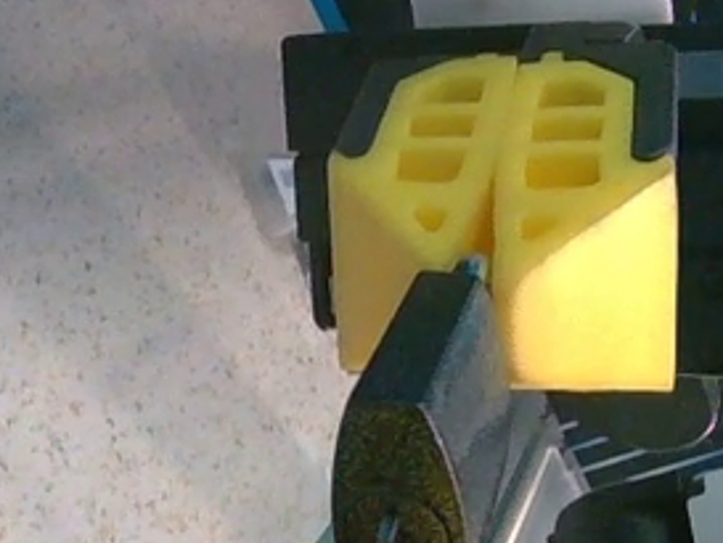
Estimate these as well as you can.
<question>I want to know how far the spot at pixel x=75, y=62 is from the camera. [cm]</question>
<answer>43.8 centimetres.</answer>
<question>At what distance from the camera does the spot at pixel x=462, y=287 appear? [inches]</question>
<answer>It's 4.5 inches away.</answer>
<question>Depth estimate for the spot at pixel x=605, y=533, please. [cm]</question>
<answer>Looks like 44.1 centimetres.</answer>
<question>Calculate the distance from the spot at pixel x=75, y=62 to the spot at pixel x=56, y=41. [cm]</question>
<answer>Around 1.2 centimetres, point to point.</answer>
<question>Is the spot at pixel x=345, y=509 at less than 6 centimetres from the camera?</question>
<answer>No.</answer>
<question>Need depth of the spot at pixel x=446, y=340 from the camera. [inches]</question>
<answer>4.1 inches or so.</answer>
